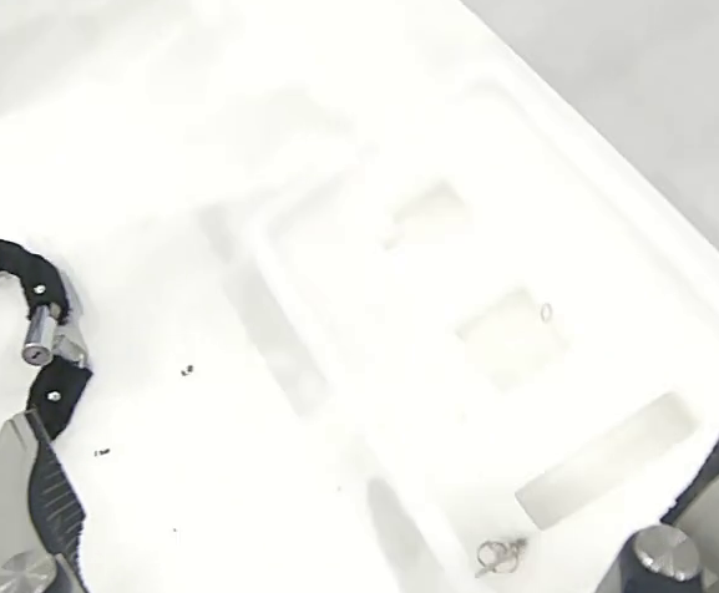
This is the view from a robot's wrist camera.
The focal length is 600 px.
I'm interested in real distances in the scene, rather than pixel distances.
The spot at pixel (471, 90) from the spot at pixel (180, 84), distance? About 24.1 centimetres
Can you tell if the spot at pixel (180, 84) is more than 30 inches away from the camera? No
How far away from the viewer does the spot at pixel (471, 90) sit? About 39.3 centimetres
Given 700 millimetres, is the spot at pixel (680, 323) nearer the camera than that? Yes
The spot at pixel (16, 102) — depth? About 53.3 centimetres
